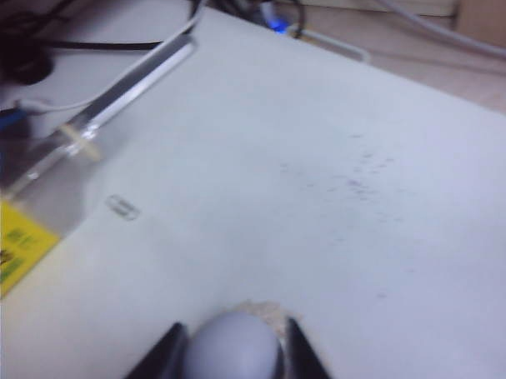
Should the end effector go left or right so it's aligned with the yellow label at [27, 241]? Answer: Left, judging by the image.
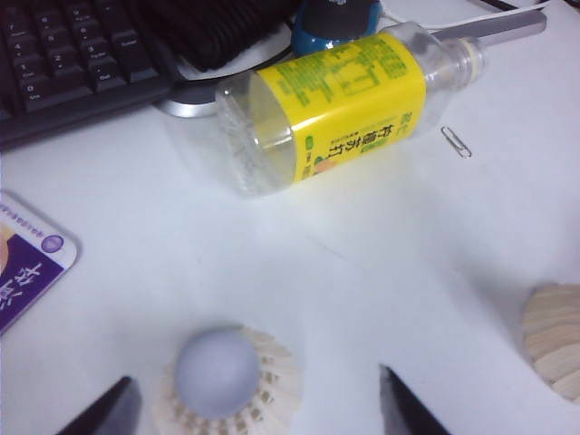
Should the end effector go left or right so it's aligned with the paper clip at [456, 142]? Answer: Right, judging by the image.
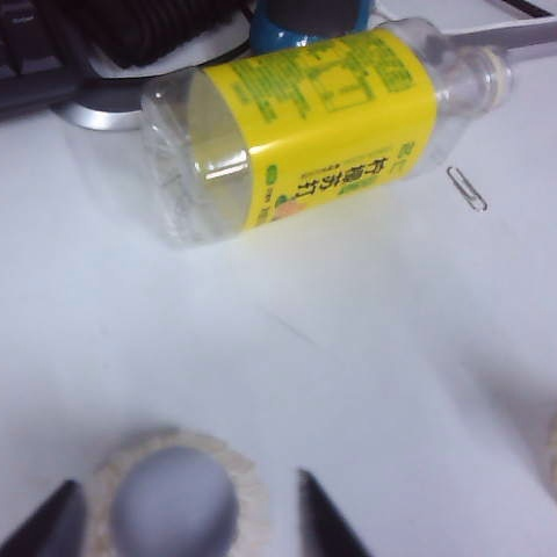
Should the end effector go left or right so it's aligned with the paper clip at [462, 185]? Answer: Right, judging by the image.
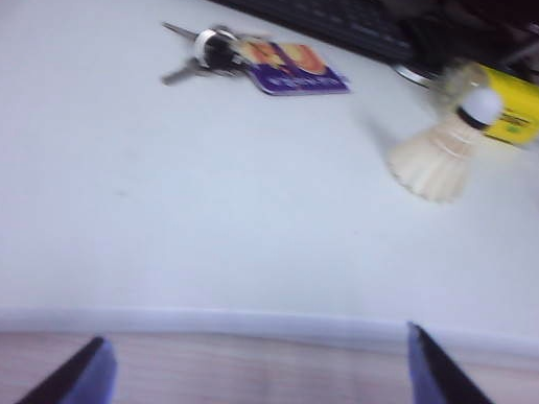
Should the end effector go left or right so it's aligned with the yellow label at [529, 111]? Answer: Right, judging by the image.
